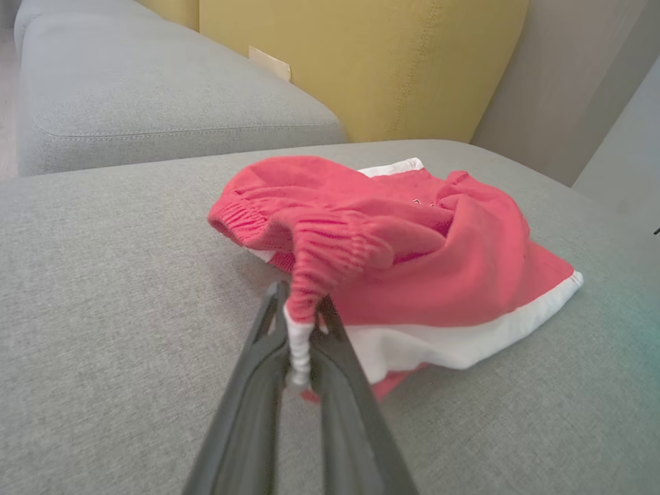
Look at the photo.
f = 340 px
When the surface at column 631, row 163 and the surface at column 192, row 297 are compared by camera distance, the farther is the surface at column 631, row 163.
When the surface at column 83, row 332 and the surface at column 527, row 137 are compared by camera distance, the farther is the surface at column 527, row 137.
When the surface at column 366, row 425 and the surface at column 18, row 375 are compared by camera distance, the farther is the surface at column 18, row 375.
The Euclidean distance from the surface at column 5, row 322 to the surface at column 192, row 297 measures 9 centimetres.
